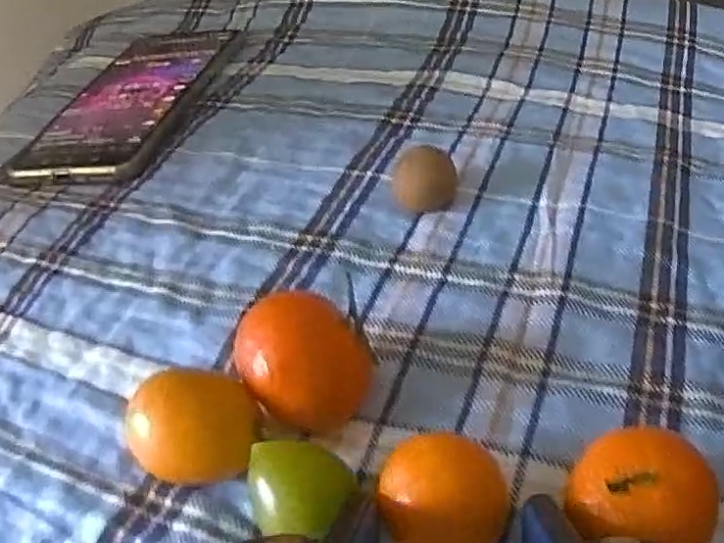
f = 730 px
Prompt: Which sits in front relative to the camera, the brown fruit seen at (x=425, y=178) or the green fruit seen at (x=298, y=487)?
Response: The green fruit.

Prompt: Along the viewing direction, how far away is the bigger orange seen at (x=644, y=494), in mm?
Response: 153 mm.

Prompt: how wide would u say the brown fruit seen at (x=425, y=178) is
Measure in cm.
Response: 2.6 cm.

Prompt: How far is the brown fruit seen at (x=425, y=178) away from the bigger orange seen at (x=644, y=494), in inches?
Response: 6.1 in.

